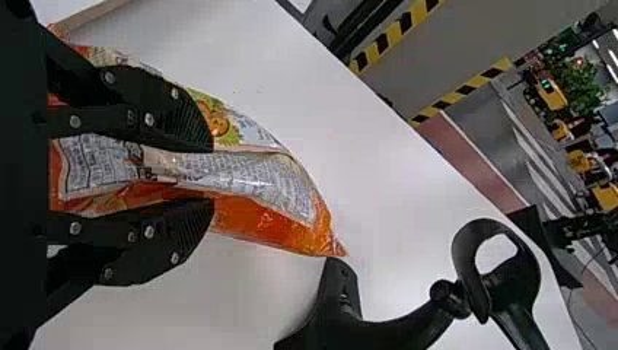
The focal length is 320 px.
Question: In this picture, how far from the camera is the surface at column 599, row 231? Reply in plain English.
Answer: The camera is 248 cm from the surface at column 599, row 231.

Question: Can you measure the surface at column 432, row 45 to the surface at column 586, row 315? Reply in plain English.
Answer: Close to 331 cm.

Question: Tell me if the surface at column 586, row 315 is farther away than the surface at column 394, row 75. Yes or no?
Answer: yes

